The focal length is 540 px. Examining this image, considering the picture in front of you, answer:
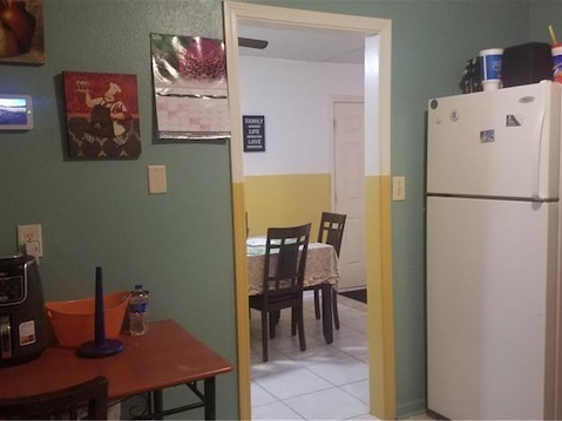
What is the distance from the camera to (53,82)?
6.42 ft

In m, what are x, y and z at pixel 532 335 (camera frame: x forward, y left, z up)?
(2.19, -1.02, -0.51)

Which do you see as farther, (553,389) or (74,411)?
(553,389)

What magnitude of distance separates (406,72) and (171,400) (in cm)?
185

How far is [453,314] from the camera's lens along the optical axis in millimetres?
2561

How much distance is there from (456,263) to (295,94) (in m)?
3.16

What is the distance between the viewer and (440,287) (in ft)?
8.61

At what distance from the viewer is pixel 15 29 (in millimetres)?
1873

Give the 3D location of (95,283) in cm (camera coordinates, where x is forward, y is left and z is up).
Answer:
(193, 67, -26)

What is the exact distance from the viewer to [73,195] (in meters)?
2.01

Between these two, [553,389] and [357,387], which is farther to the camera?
[357,387]

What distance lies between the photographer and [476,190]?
7.82 ft

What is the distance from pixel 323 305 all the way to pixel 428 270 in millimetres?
1310

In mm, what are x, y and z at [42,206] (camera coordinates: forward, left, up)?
(1966, 874, 13)

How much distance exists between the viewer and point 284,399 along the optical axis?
298cm

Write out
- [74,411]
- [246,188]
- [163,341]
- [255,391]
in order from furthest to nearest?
[246,188], [255,391], [163,341], [74,411]

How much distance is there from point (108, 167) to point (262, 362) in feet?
6.47

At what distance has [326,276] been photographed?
3938 millimetres

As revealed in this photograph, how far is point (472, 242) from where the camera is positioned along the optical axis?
2421 millimetres

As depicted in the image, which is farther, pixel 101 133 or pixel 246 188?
pixel 246 188

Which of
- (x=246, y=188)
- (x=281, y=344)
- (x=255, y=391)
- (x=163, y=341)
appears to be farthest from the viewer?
(x=246, y=188)

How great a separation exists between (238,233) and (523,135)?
123cm

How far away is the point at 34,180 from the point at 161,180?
0.46m
